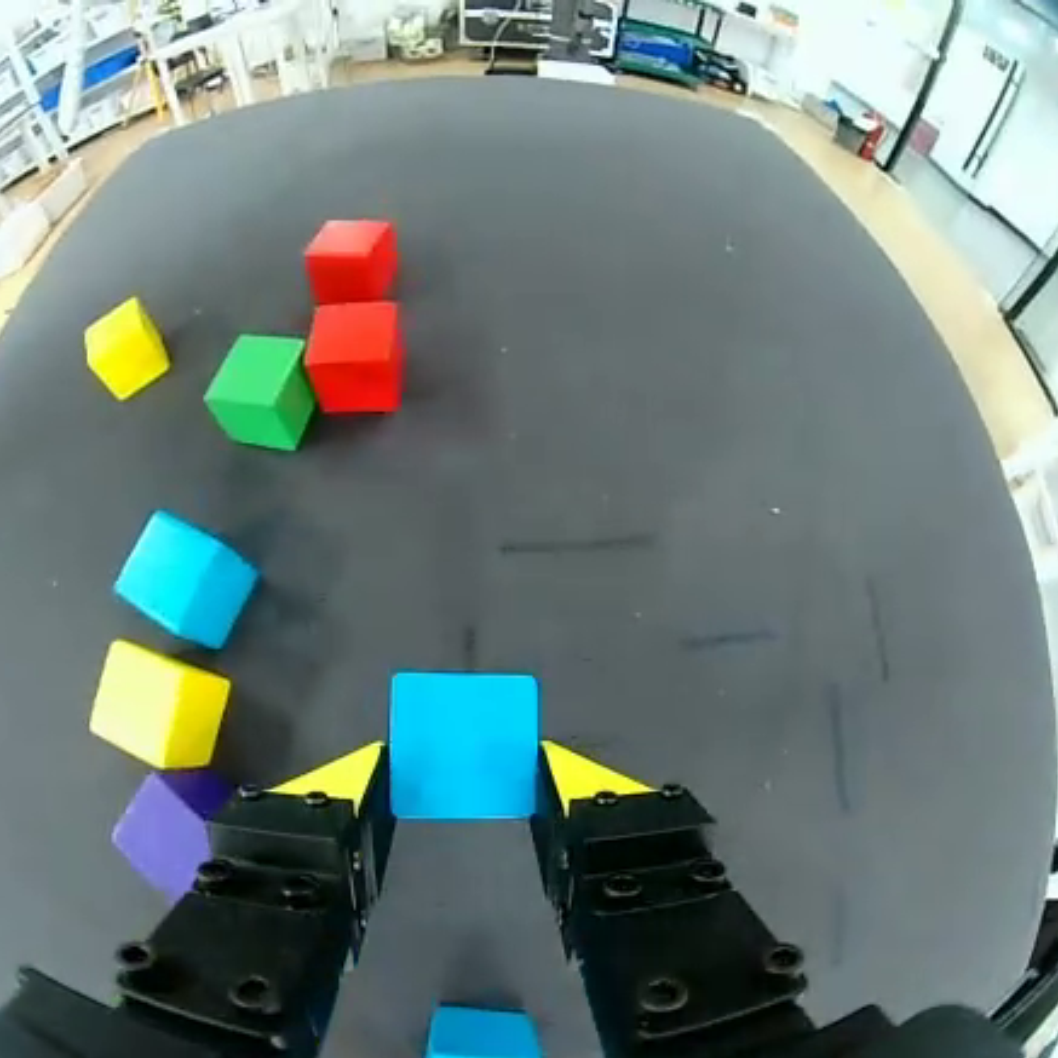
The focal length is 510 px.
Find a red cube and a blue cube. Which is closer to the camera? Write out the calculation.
Red cube: pixel (354, 357), depth ≈ 15.8 cm
Blue cube: pixel (461, 727), depth ≈ 9.8 cm
Compare the depths: 9.8 < 15.8
Answer: blue cube
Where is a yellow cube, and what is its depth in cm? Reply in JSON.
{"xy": [161, 703], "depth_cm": 11.8}
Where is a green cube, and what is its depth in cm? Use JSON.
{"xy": [257, 398], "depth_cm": 15.3}
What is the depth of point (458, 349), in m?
0.20
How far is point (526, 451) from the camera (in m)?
0.18
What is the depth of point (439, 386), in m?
0.19
